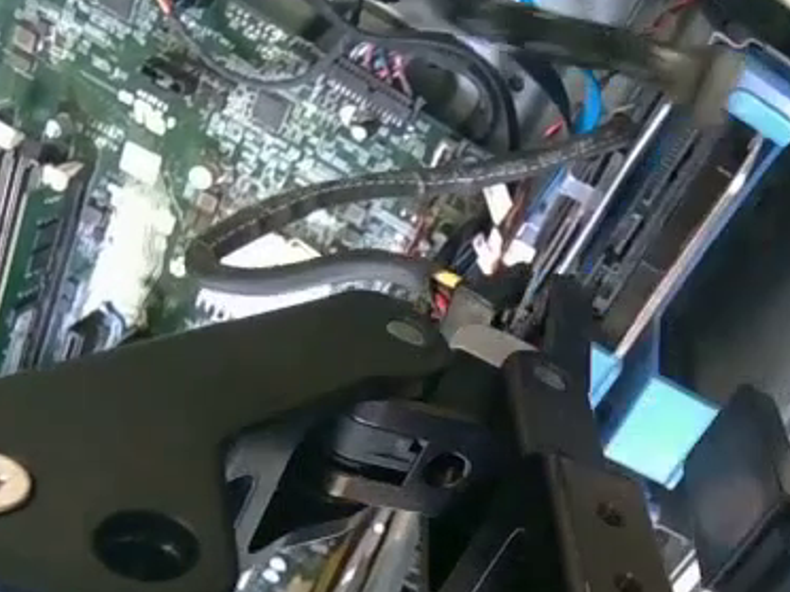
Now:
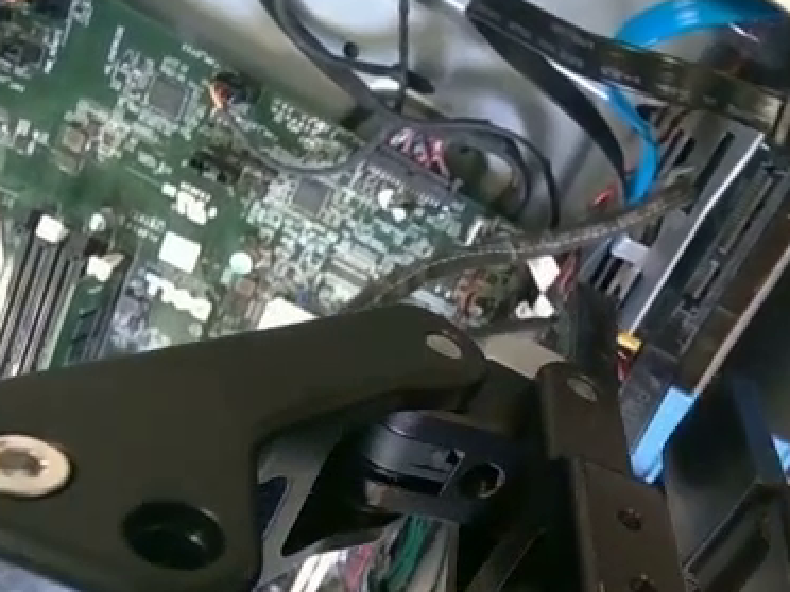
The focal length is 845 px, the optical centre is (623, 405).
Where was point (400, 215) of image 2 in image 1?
[361, 133]
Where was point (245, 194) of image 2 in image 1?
[203, 104]
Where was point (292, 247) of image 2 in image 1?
[253, 162]
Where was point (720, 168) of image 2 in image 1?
[655, 111]
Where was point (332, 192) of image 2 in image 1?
[292, 106]
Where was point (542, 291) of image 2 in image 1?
[496, 225]
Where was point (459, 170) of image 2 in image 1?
[424, 88]
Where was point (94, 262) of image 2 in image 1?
[49, 171]
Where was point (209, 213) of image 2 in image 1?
[167, 123]
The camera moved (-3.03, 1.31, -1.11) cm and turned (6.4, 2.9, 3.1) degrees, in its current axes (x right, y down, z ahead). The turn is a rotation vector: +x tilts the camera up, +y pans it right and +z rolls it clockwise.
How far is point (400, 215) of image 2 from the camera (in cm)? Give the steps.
Same point in image 1: (361, 133)
Lens distortion: small
With the camera's turn undone = (361, 133) rotated by (-6.4, -2.9, -3.1) degrees = (310, 246)
Disparity in x = 310 - 400 = -90 px
Pixels from centre = 310 - 623 = -313 px
Depth = (focal length * move right - pixels from centre * move ahead) / disparity = (845 * (-3.03) - (-313) * (-1.11)) / (-90) = (-2560.35 - 347.43) / (-90) = -2907.78 / (-90) = 32.3 cm
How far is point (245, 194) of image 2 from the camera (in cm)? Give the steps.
Same point in image 1: (203, 104)
Lens distortion: small
With the camera's turn undone = (203, 104) rotated by (-6.4, -2.9, -3.1) degrees = (149, 224)
Disparity in x = 149 - 245 = -96 px
Pixels from centre = 149 - 623 = -474 px
Depth = (focal length * move right - pixels from centre * move ahead) / disparity = (845 * (-3.03) - (-474) * (-1.11)) / (-96) = (-2560.35 - 526.14) / (-96) = -3086.49 / (-96) = 32.2 cm
